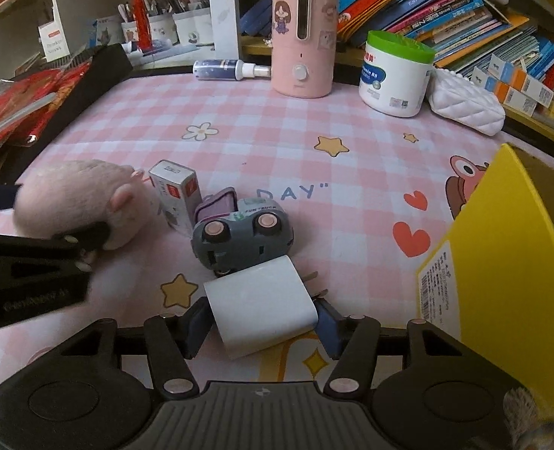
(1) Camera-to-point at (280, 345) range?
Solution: 157 mm
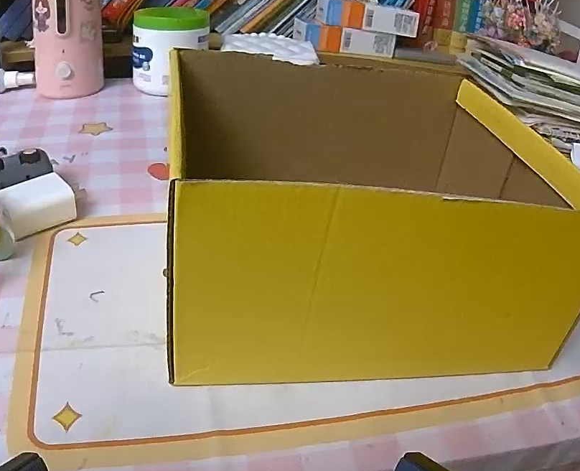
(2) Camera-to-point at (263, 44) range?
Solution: 679 mm
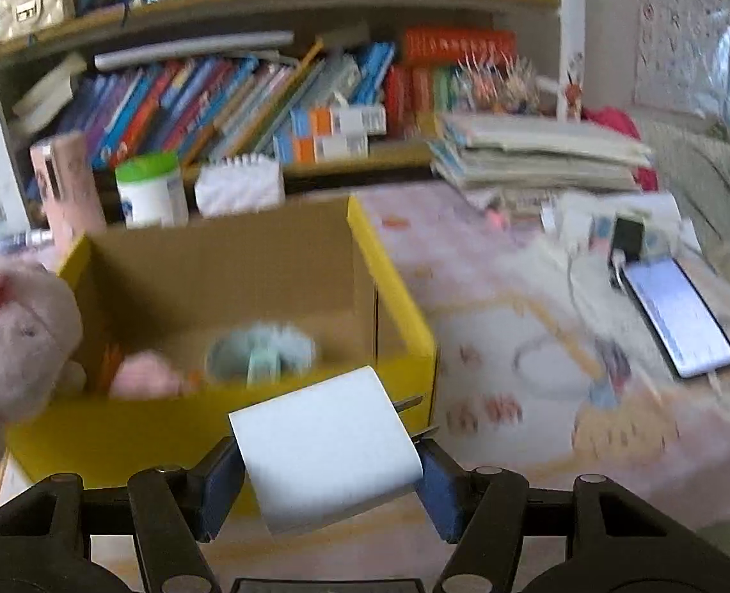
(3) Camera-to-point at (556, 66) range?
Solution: 798 mm
